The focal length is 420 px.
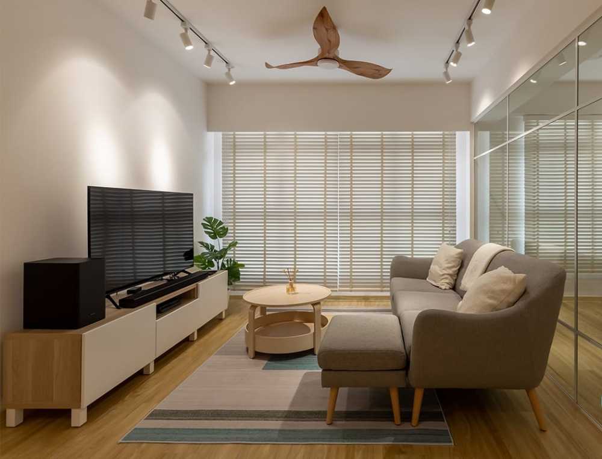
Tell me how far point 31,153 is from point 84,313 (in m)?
1.03

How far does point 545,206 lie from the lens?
2.98 meters

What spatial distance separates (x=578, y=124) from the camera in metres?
2.52

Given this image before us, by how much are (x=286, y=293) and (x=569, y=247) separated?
7.09 feet

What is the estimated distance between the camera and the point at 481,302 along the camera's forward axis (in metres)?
2.38

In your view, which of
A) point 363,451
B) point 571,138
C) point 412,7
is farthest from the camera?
point 412,7

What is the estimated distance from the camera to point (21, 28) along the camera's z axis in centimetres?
246

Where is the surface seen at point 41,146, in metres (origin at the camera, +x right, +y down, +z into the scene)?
(-1.62, -0.52, 2.63)

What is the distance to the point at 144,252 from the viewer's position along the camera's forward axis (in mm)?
3357

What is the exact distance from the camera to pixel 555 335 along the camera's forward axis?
2.81 meters

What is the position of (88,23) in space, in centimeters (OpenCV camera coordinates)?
(-156, -151, 308)

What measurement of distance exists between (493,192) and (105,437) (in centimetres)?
404

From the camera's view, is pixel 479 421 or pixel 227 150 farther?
pixel 227 150

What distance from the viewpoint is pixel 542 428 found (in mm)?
2236

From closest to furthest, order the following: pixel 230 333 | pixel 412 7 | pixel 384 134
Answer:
pixel 412 7 < pixel 230 333 < pixel 384 134

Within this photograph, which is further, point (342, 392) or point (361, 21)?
point (361, 21)

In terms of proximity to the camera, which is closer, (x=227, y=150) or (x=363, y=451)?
(x=363, y=451)

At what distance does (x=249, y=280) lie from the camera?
582 centimetres

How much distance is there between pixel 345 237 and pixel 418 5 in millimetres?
3096

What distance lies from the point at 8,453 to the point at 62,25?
8.41 feet

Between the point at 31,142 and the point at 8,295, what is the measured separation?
0.92 m

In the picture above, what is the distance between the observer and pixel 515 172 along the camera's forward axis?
3613mm

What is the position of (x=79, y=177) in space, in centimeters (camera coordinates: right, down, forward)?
(-157, -37, 299)
